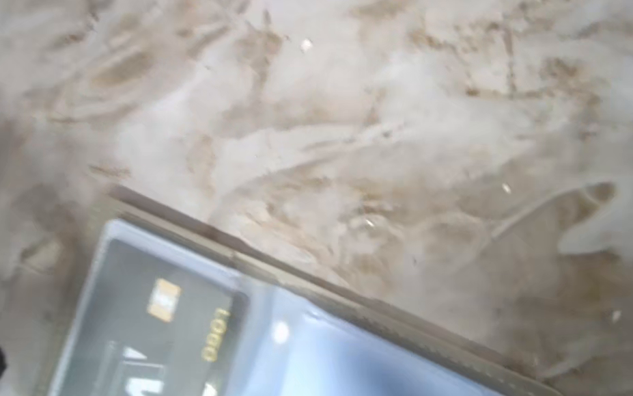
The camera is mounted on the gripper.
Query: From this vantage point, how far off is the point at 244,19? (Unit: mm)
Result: roughly 160 millimetres
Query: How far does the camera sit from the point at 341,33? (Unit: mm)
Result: roughly 148 millimetres
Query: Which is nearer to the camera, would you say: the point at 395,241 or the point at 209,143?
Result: the point at 395,241
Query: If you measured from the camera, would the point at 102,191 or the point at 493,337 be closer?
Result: the point at 493,337
